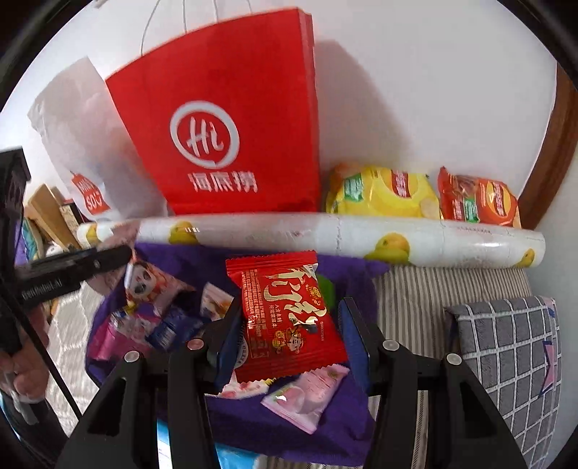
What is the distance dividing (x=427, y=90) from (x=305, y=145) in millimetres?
216

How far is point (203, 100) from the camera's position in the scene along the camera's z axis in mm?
164

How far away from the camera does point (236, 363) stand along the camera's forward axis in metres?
0.09

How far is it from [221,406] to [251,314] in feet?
0.49

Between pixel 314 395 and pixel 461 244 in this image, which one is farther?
pixel 461 244

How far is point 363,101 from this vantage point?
254mm

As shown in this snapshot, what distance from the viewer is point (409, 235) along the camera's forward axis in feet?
0.70

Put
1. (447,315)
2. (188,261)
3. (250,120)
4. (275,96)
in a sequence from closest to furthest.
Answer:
(275,96)
(250,120)
(447,315)
(188,261)

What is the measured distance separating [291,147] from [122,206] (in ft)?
0.92

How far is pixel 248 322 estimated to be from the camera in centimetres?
9.8

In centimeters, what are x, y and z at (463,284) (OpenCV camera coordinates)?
(23.0, 5.3, 23.3)

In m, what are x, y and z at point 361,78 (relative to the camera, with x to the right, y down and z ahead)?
(0.091, -0.224, 0.227)

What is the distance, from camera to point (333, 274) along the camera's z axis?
0.771 feet

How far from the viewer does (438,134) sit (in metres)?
0.26

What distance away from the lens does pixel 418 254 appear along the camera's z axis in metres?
0.22

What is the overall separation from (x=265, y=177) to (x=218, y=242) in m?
0.09

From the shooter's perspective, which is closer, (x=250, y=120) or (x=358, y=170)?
(x=250, y=120)

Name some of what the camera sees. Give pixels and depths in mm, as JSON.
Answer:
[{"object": "red foil snack packet", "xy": [285, 321], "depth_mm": 99}, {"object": "purple cloth", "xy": [275, 426], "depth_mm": 151}]
